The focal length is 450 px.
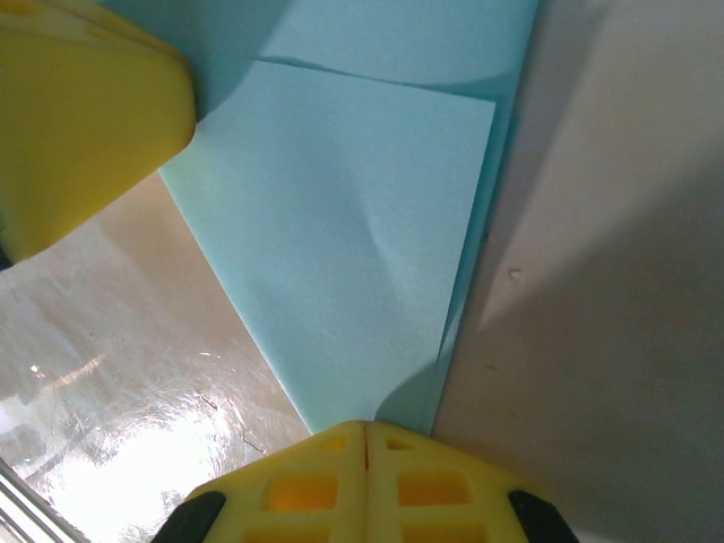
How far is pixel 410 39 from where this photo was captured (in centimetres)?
6.4

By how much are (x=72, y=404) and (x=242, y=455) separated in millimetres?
87

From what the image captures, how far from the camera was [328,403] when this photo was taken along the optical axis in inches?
3.76

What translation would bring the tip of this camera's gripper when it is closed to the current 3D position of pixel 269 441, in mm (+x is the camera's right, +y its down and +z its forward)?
(-24, 6, 17)

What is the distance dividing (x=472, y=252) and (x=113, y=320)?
0.110 meters

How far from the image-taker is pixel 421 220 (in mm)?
72

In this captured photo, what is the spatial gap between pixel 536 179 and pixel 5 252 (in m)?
0.079

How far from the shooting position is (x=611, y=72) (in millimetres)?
54

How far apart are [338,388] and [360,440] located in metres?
0.014

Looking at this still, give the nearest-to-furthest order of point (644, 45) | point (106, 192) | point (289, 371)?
point (644, 45) → point (106, 192) → point (289, 371)

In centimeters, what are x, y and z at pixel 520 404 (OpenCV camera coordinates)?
(2.6, 2.1, 7.4)

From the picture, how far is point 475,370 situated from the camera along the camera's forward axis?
76 mm

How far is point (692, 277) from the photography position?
56 mm

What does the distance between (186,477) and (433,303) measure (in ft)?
0.354

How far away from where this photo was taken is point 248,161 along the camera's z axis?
3.37 inches

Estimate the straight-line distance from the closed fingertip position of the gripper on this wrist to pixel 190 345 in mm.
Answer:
53

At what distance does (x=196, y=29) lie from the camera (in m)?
0.082

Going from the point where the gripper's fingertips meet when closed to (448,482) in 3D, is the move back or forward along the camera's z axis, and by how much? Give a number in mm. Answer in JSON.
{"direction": "back", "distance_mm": 22}

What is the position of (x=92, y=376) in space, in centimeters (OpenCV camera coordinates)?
(-9.1, 3.3, 14.8)

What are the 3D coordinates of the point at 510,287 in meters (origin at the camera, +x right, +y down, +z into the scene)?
(0.023, 0.002, 0.068)

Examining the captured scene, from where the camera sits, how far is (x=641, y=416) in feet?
0.212

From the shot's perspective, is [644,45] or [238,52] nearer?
[644,45]

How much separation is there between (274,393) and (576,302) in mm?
69

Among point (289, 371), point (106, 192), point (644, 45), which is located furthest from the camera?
point (289, 371)

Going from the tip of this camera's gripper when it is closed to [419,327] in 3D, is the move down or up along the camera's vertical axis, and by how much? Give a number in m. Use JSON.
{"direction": "up", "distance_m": 0.026}

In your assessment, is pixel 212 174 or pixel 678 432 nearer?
pixel 678 432

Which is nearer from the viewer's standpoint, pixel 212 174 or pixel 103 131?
pixel 103 131
